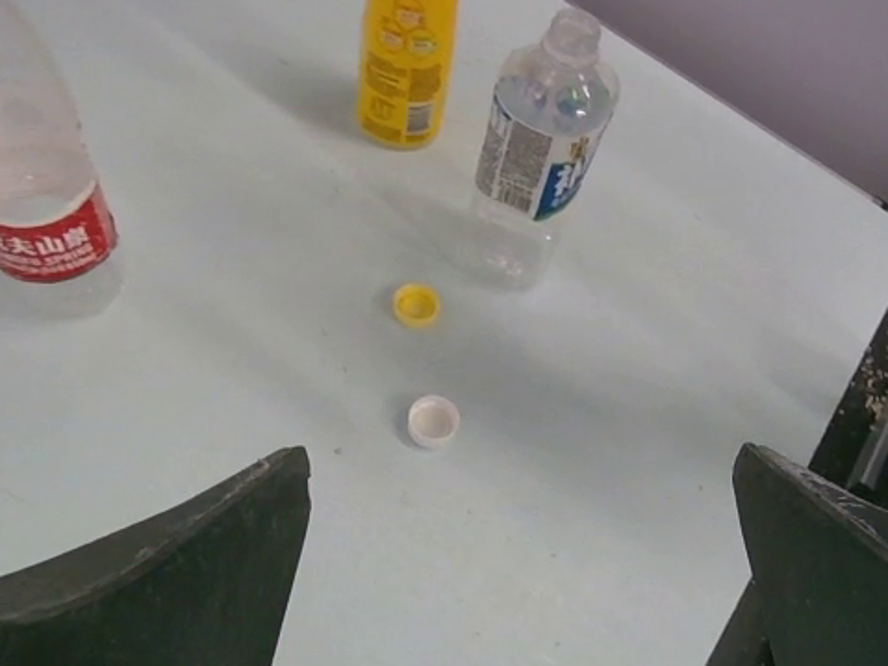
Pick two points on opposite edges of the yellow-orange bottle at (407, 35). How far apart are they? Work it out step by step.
True size ≈ 6.2 cm
Endpoints: (364, 31), (453, 40)
Size in the image = √((453 − 364)² + (40 − 31)²) = 89 px
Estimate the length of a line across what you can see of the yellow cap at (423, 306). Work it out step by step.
True size ≈ 3.1 cm
Endpoints: (393, 306), (440, 306)
Size in the image = 440 − 393 = 47 px
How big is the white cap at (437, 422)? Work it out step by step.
True size ≈ 3.1 cm
Endpoints: (408, 422), (458, 422)
Size in the image = 458 − 408 = 50 px
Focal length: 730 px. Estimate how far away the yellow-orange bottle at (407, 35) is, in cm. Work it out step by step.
Distance = focal length × true size / size in the image = 730 × 6.2 / 89 = 50.9 cm
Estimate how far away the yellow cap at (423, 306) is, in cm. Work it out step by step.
Distance = focal length × true size / size in the image = 730 × 3.1 / 47 = 48.1 cm
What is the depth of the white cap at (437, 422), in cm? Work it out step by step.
Distance = focal length × true size / size in the image = 730 × 3.1 / 50 = 45.3 cm
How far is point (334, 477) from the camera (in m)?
0.43
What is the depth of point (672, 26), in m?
0.77
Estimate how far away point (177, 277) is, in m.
0.47
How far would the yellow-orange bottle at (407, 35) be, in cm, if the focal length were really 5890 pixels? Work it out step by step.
Distance = focal length × true size / size in the image = 5890 × 6.2 / 89 = 410.3 cm
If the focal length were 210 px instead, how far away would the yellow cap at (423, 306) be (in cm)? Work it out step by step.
Distance = focal length × true size / size in the image = 210 × 3.1 / 47 = 13.9 cm
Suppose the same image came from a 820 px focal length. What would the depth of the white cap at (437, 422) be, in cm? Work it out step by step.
Distance = focal length × true size / size in the image = 820 × 3.1 / 50 = 50.8 cm
